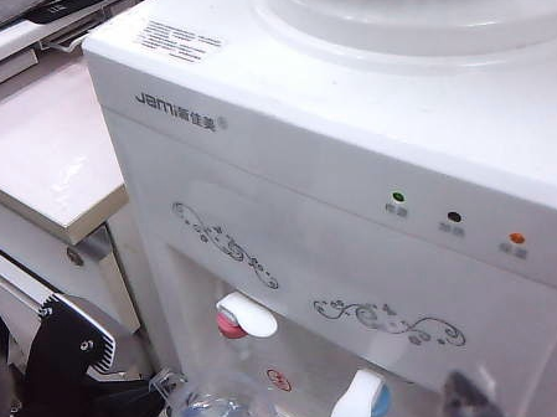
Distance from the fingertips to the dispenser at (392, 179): 15.5 cm.
